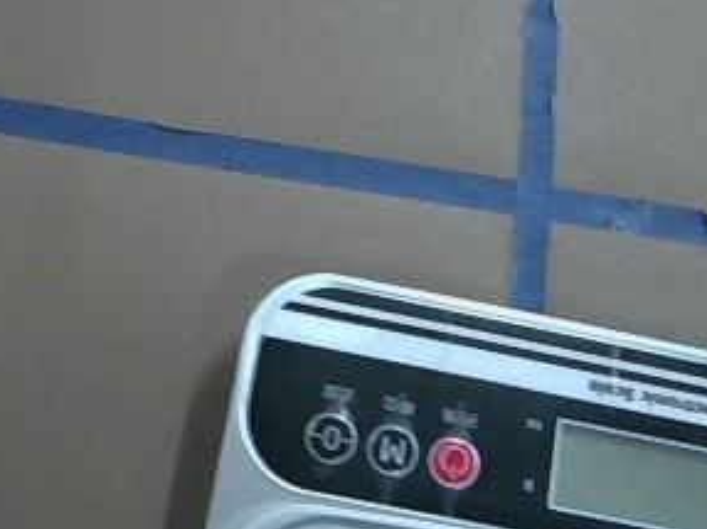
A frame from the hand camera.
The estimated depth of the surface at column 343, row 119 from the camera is 30.6 centimetres.
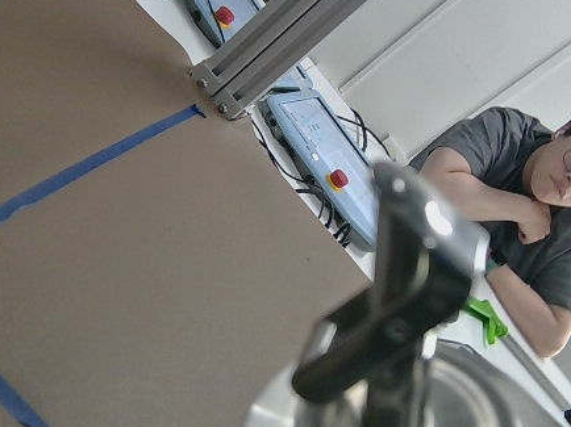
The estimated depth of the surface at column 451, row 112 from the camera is 243.1 centimetres.
